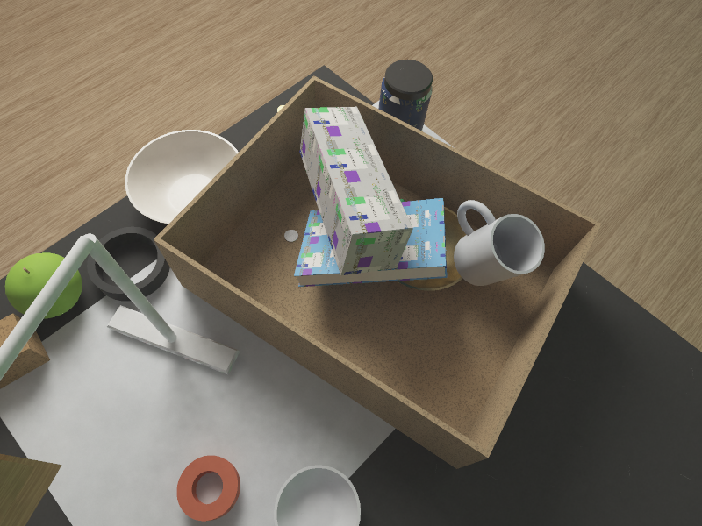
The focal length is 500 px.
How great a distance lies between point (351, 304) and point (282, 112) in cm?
25.7

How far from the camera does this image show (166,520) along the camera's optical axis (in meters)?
0.519

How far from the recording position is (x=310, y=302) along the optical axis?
2.081 ft

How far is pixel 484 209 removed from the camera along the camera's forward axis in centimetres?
55.6

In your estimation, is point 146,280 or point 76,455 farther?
point 146,280

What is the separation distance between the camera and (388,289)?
2.124 ft

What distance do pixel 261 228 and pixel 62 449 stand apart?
0.345m

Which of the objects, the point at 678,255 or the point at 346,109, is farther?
the point at 678,255

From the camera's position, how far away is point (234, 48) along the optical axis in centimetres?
198.1

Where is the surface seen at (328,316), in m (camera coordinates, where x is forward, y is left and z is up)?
(0.626, 0.028, -0.068)

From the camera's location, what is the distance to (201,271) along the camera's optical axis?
51.9 cm

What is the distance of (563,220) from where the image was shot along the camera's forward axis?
0.591 meters

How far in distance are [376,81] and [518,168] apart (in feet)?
2.111

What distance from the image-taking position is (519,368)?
51.5cm

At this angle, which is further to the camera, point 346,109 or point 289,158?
point 289,158

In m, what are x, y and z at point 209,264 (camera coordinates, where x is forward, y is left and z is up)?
(0.651, 0.186, -0.002)

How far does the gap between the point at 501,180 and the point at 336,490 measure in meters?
0.401
